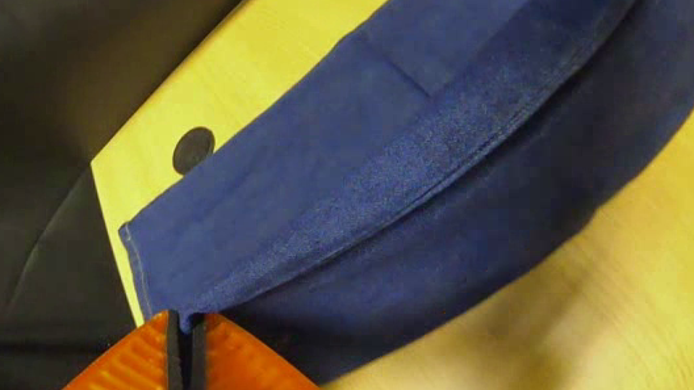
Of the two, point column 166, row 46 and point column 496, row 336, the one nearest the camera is point column 496, row 336.
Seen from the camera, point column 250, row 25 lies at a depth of 0.45 m.
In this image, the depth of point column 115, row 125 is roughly 0.47 m.
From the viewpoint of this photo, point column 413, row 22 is 0.33 m away.
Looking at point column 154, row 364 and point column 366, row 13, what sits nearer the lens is point column 154, row 364.
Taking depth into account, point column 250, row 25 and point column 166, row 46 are 0.11 m apart.
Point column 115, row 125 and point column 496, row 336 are 0.50 m apart.
